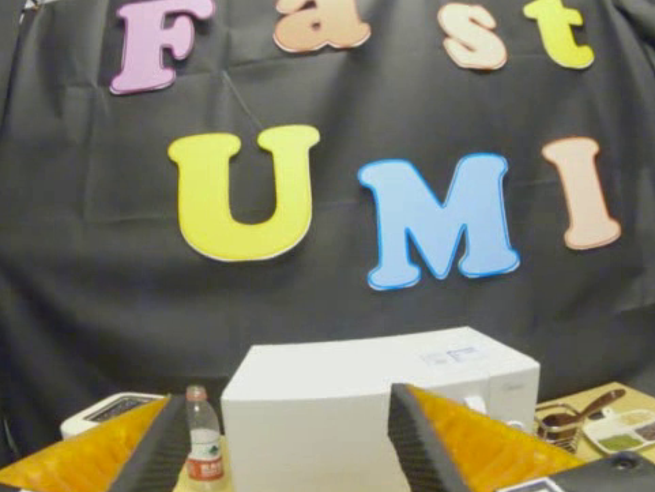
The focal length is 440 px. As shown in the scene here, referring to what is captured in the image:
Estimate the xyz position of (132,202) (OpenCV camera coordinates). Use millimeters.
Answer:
(-448, -108, 928)

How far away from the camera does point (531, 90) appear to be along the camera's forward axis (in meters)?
1.03

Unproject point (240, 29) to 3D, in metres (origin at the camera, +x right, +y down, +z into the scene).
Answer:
(-0.224, -0.663, 1.025)

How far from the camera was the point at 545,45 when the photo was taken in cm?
106.2

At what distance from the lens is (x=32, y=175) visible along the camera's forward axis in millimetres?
879

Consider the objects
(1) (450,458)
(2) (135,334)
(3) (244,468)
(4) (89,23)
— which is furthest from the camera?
(4) (89,23)

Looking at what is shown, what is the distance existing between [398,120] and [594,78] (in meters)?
0.68

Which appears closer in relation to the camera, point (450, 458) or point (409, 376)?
point (450, 458)

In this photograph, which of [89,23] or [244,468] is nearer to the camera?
[244,468]

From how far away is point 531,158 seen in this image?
100.3 cm

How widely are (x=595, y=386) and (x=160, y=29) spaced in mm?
1611

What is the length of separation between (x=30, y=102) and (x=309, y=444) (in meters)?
1.13

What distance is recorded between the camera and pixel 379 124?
3.277ft

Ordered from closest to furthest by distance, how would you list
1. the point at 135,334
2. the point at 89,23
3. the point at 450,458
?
the point at 450,458
the point at 135,334
the point at 89,23

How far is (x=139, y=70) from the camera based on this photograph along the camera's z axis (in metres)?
0.99

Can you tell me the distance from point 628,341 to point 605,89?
0.81 metres

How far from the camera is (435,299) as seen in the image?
945 millimetres

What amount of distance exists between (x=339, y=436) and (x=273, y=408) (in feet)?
0.33

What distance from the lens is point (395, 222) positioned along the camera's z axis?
96.5cm

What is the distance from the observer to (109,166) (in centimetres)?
94.2

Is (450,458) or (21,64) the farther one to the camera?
(21,64)

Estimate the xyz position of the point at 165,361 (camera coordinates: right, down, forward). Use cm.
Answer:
(-34.5, 29.8, 88.0)

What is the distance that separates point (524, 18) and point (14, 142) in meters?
1.53
